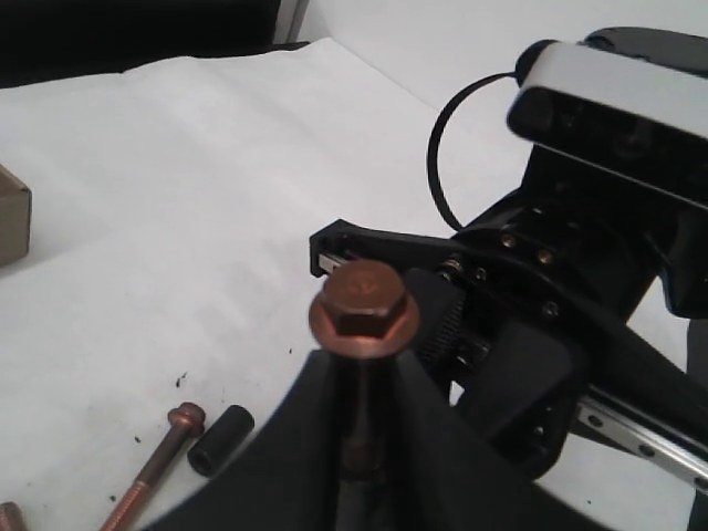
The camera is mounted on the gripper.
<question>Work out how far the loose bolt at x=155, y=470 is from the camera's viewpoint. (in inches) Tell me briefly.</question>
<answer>Relative to the camera, the loose bolt at x=155, y=470 sits at a depth of 10.1 in.</answer>
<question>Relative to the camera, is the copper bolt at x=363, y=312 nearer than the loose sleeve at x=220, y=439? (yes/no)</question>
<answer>Yes</answer>
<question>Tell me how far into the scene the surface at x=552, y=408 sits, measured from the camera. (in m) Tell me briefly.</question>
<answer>Measured from the camera, the surface at x=552, y=408 is 0.142 m away.</answer>
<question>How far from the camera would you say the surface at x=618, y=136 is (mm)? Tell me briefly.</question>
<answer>The range from the camera to the surface at x=618, y=136 is 152 mm.</answer>
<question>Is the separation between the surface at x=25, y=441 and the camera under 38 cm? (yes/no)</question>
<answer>Yes</answer>
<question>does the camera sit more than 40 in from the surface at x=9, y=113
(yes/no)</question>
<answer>No</answer>
